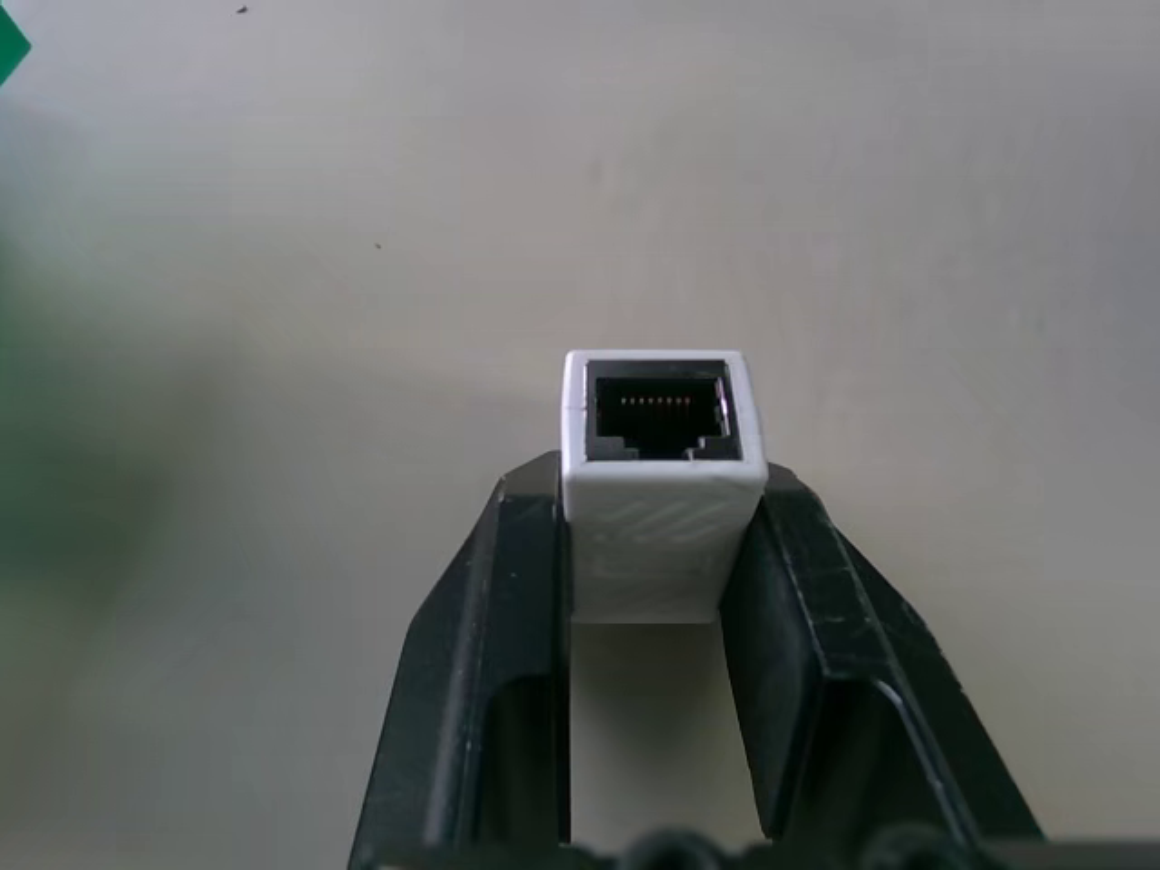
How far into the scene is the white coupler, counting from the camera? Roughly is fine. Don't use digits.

Seven centimetres.

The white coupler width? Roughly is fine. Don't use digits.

Two centimetres.

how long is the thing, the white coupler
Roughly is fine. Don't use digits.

Three centimetres.

